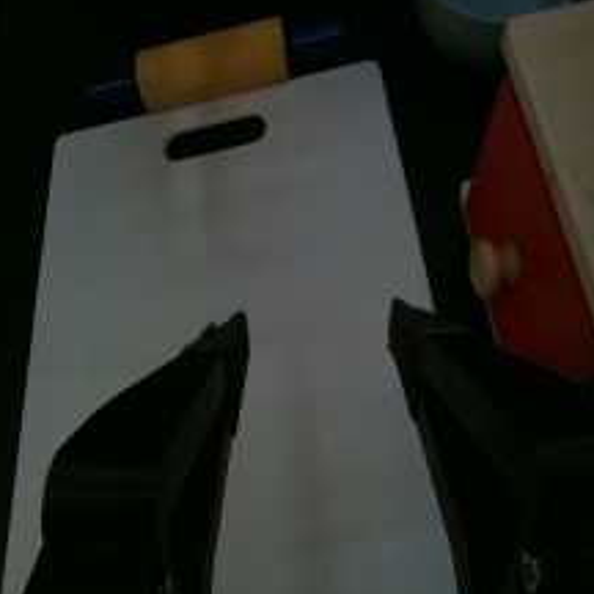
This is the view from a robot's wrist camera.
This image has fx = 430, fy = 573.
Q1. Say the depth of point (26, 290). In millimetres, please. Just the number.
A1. 305

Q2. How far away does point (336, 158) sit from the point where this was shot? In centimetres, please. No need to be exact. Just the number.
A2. 31

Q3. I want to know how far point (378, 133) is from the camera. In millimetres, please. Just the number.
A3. 311

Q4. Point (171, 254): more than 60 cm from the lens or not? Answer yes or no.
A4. No

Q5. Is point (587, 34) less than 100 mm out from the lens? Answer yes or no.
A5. No

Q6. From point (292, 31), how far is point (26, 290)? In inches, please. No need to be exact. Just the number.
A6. 9

